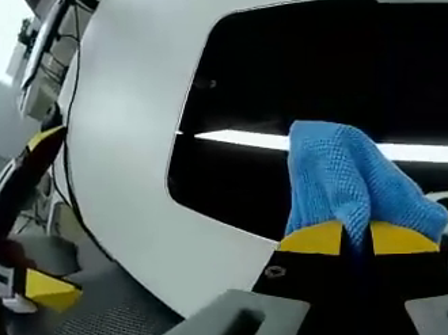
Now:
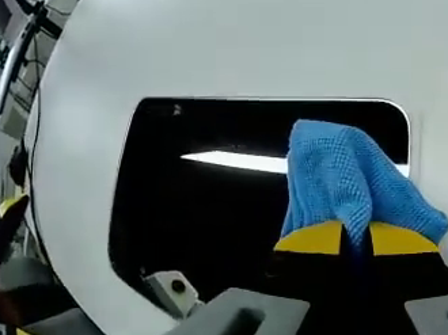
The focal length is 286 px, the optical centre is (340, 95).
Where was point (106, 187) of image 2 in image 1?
[159, 121]
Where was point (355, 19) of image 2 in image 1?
out of view
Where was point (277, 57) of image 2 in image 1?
out of view
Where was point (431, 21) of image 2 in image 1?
out of view
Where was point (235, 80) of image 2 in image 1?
out of view
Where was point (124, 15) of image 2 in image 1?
out of view
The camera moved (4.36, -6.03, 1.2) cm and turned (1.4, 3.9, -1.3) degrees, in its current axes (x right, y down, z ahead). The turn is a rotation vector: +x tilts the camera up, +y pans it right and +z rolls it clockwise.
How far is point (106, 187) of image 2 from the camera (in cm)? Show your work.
Same point in image 1: (159, 121)
Lens distortion: too large to triangulate
Estimated depth ≈ 18.4 cm
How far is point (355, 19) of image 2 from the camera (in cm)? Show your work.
Same point in image 1: out of view, so can't triangulate
Estimated depth ≈ 18.2 cm
